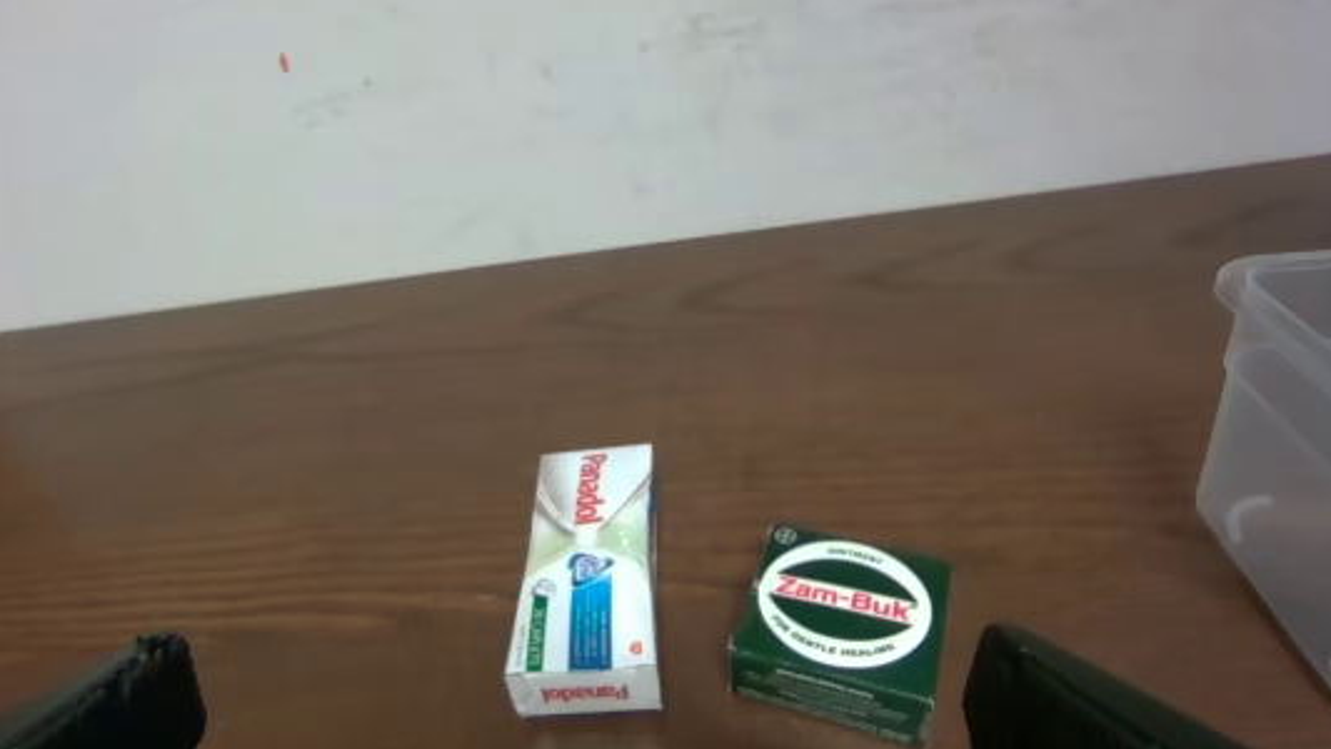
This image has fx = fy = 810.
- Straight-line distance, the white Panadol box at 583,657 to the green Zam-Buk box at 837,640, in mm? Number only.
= 82
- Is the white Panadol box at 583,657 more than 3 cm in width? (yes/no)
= yes
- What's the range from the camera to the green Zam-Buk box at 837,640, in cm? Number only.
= 26.0
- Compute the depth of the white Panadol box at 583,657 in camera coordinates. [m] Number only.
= 0.268
